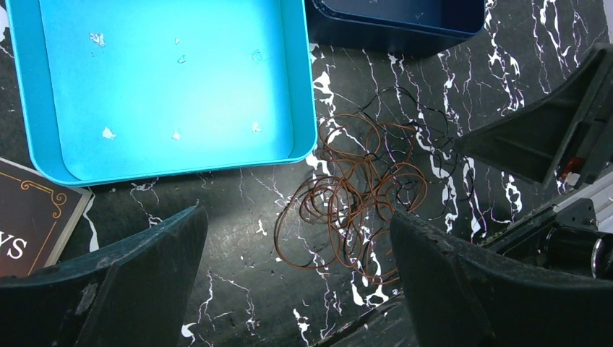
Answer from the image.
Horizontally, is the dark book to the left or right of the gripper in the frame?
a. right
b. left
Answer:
b. left
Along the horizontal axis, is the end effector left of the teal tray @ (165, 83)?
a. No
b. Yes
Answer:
a. No
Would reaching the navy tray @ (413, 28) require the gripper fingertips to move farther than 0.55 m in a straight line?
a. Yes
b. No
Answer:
b. No
